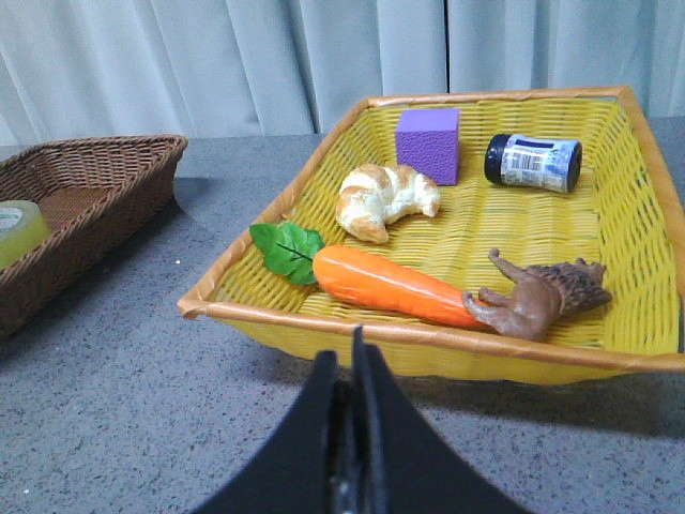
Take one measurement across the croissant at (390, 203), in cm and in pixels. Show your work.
Actual span ≈ 9.2 cm
Opposite edges: (338, 202), (439, 205)
Apparent span = √((439 - 338)² + (205 - 202)²) = 101 px
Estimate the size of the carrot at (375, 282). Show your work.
Actual span ≈ 11.5 cm
Opposite edges: (312, 264), (464, 307)
Apparent span = √((464 - 312)² + (307 - 264)²) = 158 px
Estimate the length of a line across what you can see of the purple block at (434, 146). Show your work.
Actual span ≈ 6.0 cm
Opposite edges: (396, 145), (458, 147)
Apparent span = √((458 - 396)² + (147 - 145)²) = 62 px
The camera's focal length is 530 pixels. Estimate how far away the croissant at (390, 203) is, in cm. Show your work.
Distance = focal length × actual span / apparent span = 530 × 9.2 / 101 = 48.3 cm
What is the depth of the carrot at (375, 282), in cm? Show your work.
Distance = focal length × actual span / apparent span = 530 × 11.5 / 158 = 38.6 cm
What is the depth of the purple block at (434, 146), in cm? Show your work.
Distance = focal length × actual span / apparent span = 530 × 6.0 / 62 = 51.3 cm
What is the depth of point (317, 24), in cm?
68.2
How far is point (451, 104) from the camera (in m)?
0.577
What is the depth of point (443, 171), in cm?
53.0
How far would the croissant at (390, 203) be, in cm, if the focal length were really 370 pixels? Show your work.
Distance = focal length × actual span / apparent span = 370 × 9.2 / 101 = 33.7 cm
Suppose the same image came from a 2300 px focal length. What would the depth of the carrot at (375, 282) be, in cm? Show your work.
Distance = focal length × actual span / apparent span = 2300 × 11.5 / 158 = 167.4 cm
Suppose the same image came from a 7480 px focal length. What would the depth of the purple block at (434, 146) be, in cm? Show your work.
Distance = focal length × actual span / apparent span = 7480 × 6.0 / 62 = 723.9 cm
